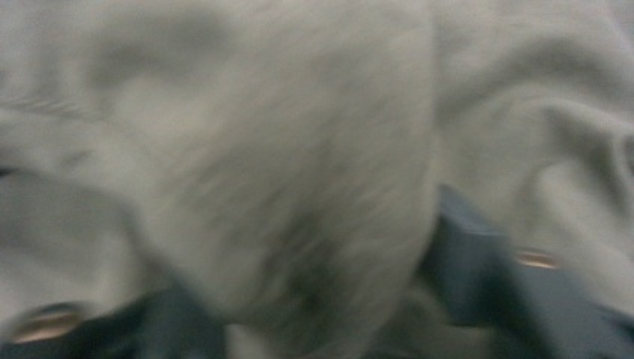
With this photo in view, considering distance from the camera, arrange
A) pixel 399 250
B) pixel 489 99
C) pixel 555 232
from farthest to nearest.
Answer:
pixel 489 99 > pixel 555 232 > pixel 399 250

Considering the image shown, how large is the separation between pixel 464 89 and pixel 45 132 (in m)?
0.171

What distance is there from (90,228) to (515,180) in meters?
0.165

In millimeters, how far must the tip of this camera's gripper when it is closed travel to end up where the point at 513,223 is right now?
67

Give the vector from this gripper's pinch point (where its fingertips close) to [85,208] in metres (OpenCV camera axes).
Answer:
(-0.095, 0.004, 0.008)

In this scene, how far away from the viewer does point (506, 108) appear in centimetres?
14.0

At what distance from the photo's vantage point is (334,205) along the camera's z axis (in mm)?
84

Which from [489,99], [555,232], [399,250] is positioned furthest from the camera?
[489,99]

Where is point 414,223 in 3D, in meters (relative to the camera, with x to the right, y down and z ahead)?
(0.025, 0.011, 0.082)

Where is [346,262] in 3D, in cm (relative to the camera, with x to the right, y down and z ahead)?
(0.8, 2.1, 8.3)

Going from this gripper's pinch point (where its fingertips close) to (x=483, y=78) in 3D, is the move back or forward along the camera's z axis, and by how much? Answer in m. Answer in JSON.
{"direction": "forward", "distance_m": 0.029}

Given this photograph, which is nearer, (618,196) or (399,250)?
(399,250)

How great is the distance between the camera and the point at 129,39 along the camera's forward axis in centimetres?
13.0

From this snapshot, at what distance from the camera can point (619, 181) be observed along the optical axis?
118 mm

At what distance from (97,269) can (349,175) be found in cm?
9.7

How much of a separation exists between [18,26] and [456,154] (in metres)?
0.194

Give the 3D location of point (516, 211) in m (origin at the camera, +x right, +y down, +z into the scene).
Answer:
(0.077, 0.012, 0.125)

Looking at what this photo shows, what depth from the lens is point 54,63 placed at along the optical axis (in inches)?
5.22

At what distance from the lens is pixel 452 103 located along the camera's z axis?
144 mm

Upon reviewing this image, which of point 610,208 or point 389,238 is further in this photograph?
point 610,208

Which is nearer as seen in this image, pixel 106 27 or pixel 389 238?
pixel 389 238

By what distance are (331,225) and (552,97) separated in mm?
122

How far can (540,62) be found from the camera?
0.139 metres

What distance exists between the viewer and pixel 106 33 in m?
0.130

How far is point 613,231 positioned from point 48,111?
0.215 m

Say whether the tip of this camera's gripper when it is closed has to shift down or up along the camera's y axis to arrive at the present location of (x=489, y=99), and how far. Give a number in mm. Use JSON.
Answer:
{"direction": "up", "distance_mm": 42}

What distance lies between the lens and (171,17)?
0.418 ft
